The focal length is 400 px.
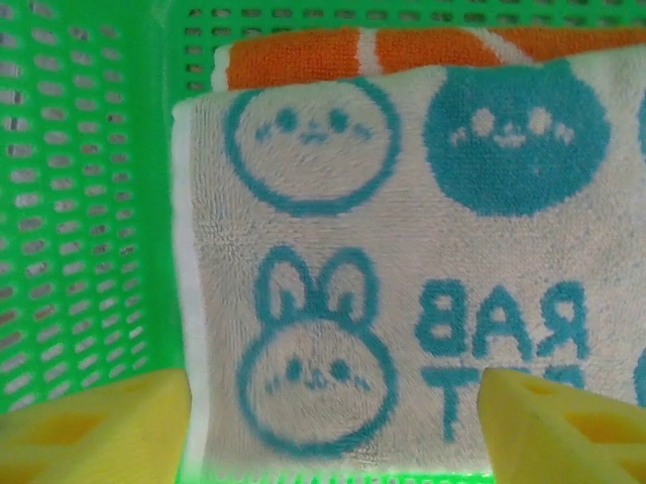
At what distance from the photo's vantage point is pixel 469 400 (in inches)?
4.95

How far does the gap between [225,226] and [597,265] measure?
0.113 m

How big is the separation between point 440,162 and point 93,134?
0.112m

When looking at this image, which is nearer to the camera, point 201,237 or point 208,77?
point 201,237

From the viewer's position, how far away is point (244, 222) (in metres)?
0.124

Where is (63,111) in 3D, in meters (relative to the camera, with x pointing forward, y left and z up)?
(0.119, 0.081, 0.040)

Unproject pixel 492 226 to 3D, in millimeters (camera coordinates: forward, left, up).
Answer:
(119, -49, 5)

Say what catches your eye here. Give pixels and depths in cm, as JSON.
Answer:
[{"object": "green basket", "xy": [82, 202], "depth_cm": 12.9}, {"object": "orange towel", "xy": [424, 48], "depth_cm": 12.8}]

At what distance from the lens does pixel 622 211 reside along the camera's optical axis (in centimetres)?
11.2

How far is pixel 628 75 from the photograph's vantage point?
0.107 metres

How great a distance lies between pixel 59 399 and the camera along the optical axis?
0.242ft

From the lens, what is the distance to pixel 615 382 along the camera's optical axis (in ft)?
0.399

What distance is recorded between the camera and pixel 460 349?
125mm

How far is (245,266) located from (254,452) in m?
0.067

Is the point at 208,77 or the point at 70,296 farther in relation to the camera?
the point at 208,77

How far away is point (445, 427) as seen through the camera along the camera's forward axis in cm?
12.8

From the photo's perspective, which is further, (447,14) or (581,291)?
(447,14)
